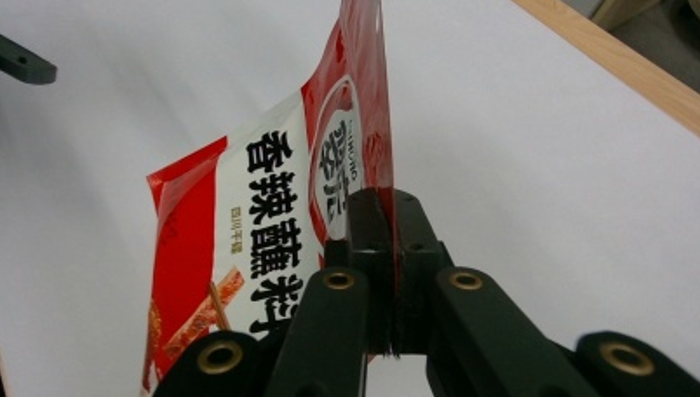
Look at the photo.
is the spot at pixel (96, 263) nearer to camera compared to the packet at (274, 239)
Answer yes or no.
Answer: No.
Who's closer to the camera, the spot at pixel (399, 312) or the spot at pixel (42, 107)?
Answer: The spot at pixel (399, 312).
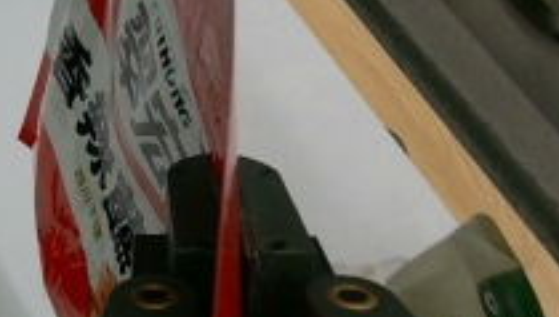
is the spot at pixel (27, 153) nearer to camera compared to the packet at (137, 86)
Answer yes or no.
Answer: No.
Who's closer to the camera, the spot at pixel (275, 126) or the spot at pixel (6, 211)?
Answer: The spot at pixel (6, 211).
